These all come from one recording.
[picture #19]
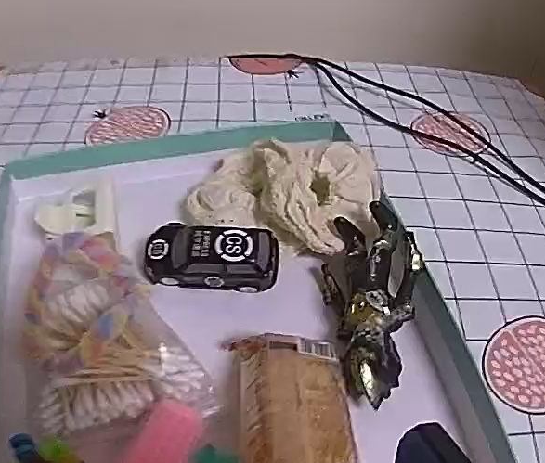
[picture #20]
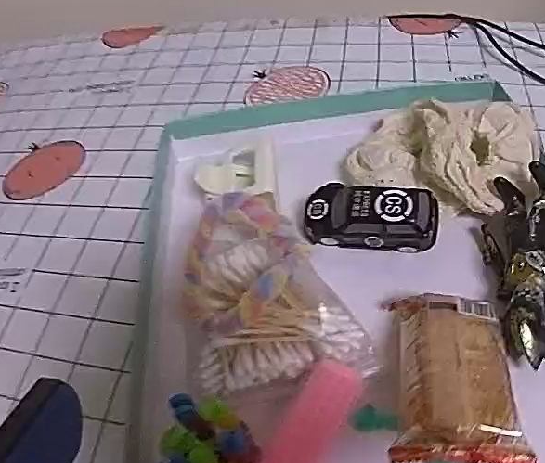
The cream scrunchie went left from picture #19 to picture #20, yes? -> no
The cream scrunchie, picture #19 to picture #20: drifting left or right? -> right
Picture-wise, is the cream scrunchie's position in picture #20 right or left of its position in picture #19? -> right
